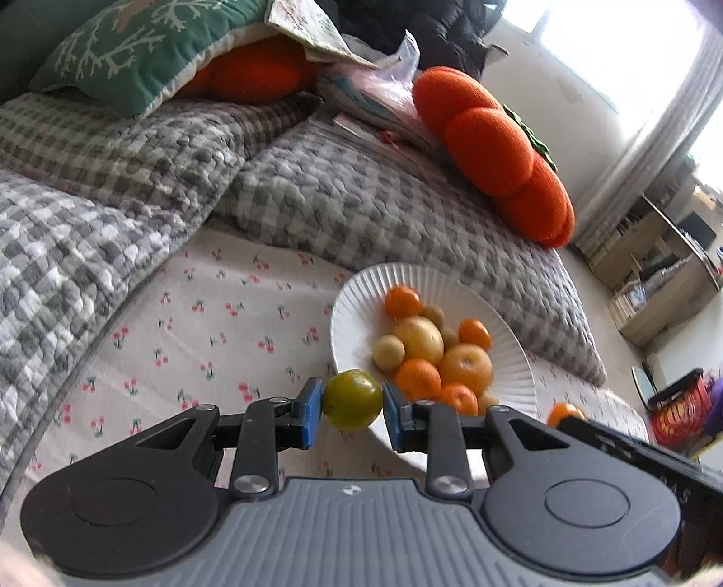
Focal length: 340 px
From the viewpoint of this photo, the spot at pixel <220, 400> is 8.8 in away.
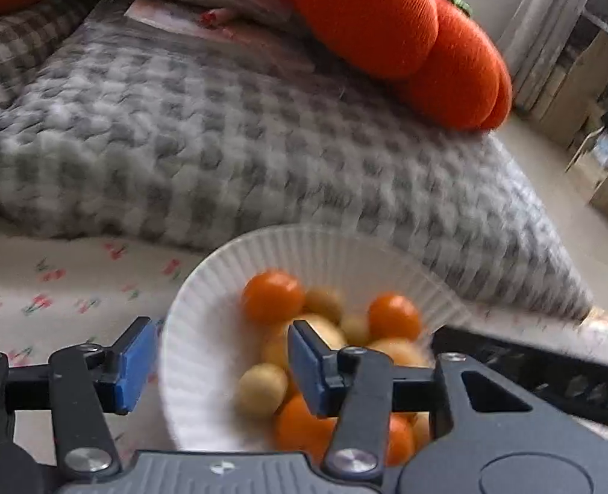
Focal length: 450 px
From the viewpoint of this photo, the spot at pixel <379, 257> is 12.2 in away.
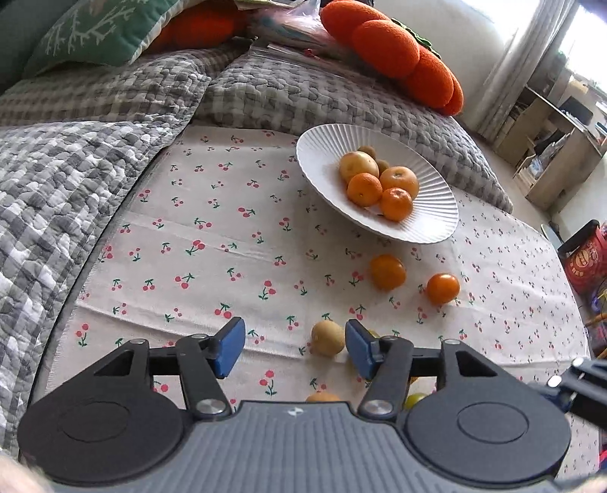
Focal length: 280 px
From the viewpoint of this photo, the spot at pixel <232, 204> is 11.2 in away.
